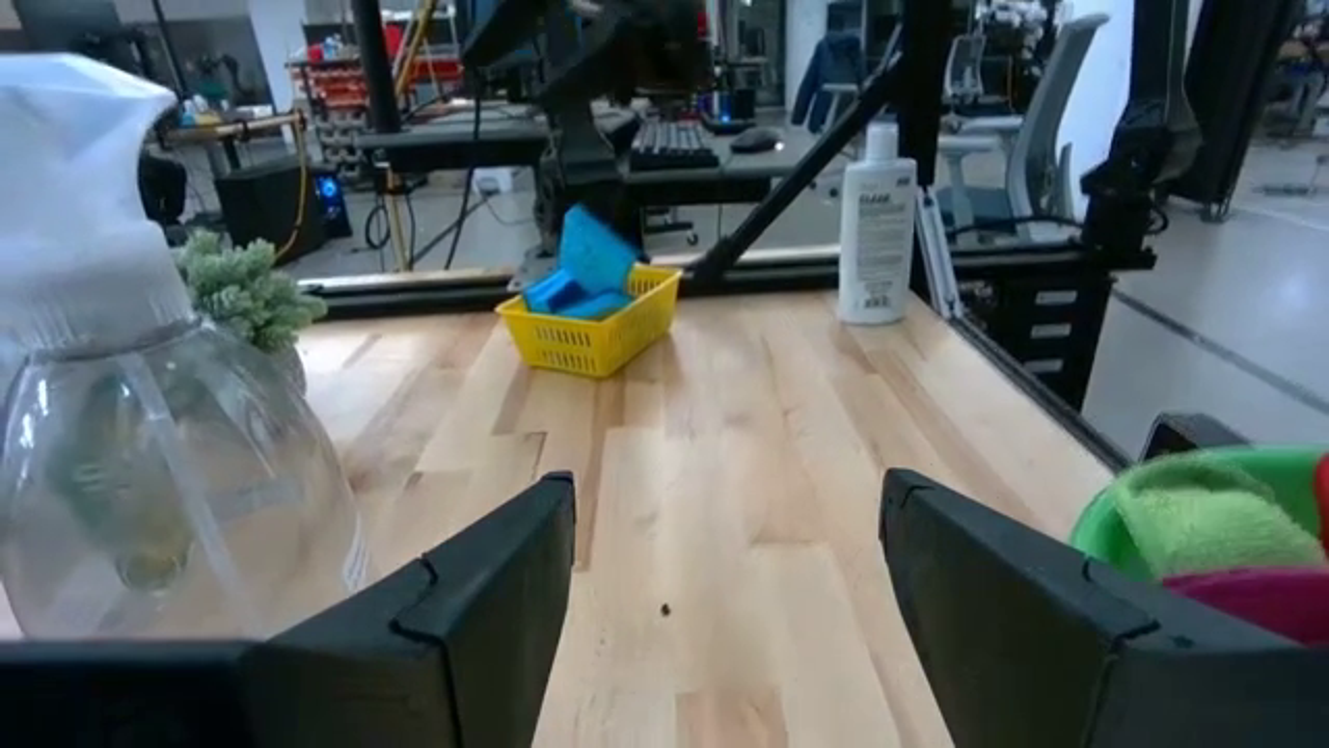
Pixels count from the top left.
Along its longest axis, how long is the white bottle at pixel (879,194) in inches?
7.3 inches.

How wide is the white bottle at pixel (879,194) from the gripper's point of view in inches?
2.6 inches.

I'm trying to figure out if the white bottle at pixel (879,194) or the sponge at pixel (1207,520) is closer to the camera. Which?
The sponge.

